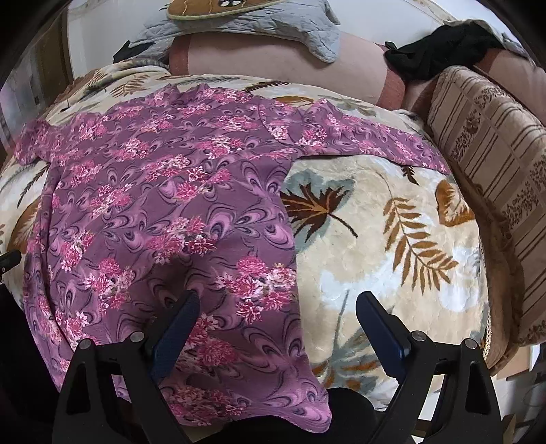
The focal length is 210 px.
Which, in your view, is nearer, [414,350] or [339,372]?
[414,350]

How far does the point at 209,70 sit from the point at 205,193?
56.6 cm

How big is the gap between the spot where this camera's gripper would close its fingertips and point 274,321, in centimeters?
4.8

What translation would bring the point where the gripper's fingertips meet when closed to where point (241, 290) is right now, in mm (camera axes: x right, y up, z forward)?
(-31, -12, 42)

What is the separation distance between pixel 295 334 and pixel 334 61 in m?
0.672

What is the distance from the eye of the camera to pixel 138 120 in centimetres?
28.9

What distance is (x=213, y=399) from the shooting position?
0.435 ft

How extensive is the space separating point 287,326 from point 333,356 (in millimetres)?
58

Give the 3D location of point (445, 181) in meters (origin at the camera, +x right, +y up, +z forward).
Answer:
(0.349, 0.108, 0.323)

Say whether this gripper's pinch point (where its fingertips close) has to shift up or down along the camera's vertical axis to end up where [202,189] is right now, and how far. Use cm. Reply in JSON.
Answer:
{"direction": "up", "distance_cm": 8.0}

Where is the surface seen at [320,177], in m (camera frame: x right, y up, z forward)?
(0.058, 0.075, 0.272)

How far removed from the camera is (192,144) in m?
0.262

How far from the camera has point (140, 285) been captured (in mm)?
142

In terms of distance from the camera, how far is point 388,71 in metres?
0.453

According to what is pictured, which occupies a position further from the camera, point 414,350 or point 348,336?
point 348,336

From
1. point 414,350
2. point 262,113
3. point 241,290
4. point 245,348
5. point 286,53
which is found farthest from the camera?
point 286,53

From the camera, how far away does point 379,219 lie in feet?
0.766

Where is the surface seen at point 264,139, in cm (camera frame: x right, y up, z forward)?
(-1.8, 13.7, 28.6)

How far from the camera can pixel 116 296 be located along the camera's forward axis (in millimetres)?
141

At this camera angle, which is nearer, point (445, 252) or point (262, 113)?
point (445, 252)

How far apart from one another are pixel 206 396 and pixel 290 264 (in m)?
0.143

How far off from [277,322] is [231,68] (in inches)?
26.31

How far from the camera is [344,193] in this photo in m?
0.253

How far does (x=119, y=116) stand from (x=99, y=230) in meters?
0.268

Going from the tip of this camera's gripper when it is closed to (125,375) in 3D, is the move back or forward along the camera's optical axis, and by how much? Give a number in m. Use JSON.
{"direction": "back", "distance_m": 0.085}

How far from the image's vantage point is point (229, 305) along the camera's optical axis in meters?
0.162

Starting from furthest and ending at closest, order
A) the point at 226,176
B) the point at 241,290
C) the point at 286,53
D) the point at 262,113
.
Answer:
the point at 286,53 > the point at 262,113 > the point at 226,176 > the point at 241,290
